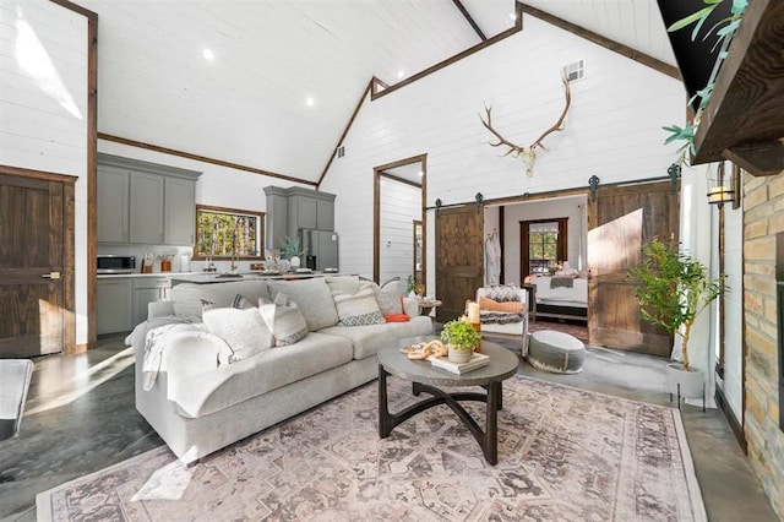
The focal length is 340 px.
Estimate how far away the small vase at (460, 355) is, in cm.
207.6
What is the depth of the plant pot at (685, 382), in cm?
269.3
